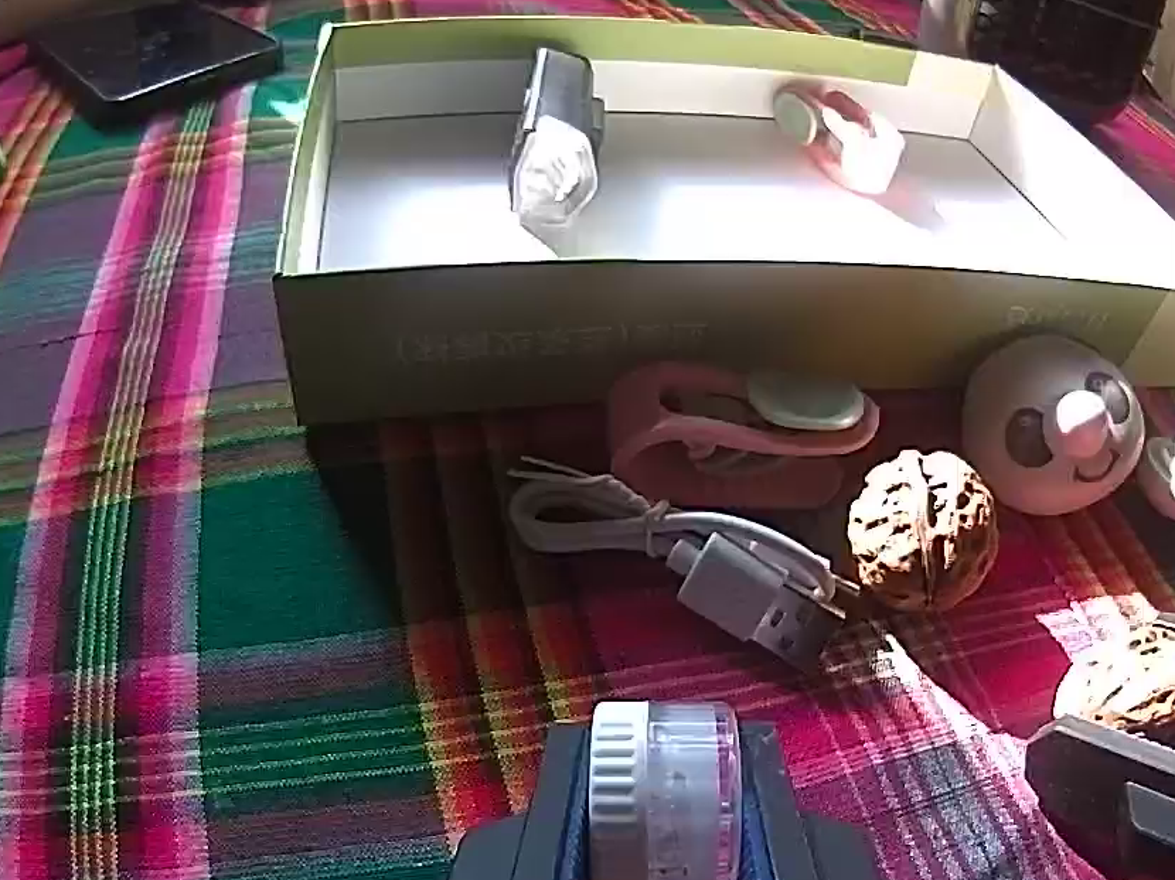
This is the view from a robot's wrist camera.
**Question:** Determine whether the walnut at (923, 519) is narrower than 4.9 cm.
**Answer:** yes

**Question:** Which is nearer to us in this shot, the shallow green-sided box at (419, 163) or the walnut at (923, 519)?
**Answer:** walnut

